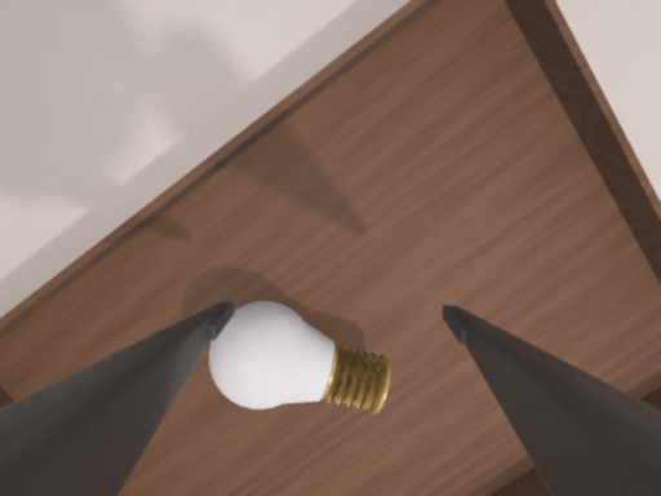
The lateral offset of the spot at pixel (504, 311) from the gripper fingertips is 0.08 m right.
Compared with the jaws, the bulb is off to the left.
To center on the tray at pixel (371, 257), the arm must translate right.
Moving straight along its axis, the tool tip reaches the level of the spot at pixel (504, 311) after 0.05 m.
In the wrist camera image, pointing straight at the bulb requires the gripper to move down.
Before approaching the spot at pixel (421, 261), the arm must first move 0.04 m right and 0.01 m up.
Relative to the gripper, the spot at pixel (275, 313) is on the left.
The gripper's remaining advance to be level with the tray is 0.05 m.
